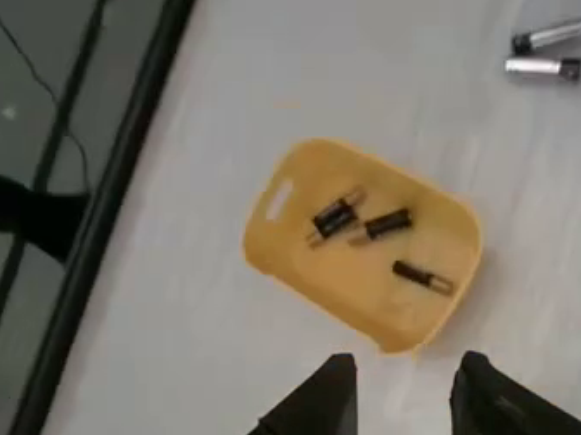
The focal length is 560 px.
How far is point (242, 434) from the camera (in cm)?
43.3
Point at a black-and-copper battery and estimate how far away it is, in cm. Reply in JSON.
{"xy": [407, 271], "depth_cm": 39.4}
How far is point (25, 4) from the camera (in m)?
1.834
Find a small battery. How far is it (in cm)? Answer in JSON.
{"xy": [568, 30], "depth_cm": 37.3}
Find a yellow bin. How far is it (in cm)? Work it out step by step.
Location: (338, 273)
Edges: (268, 185), (460, 299)
Size in pixels = sqrt((460 - 268)^2 + (299 - 185)^2) = 223 px
True size: about 15.4 cm
Distance = focal length * true size / size in pixels = 560 * 15.4 / 223 = 38.7 cm
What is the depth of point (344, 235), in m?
0.420
